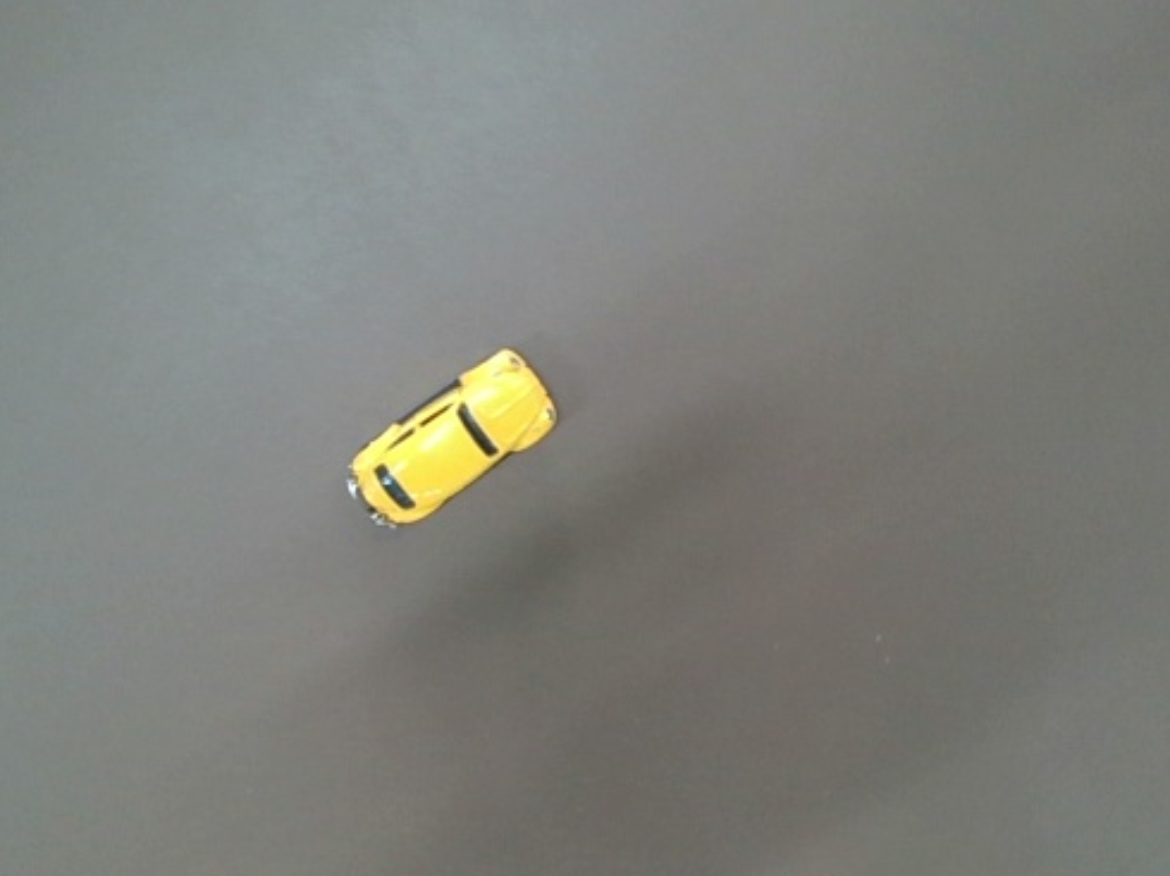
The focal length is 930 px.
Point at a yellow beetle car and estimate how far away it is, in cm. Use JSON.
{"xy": [452, 438], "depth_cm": 44.6}
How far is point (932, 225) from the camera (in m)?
0.468
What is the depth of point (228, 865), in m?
0.538
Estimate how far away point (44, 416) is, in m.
0.449
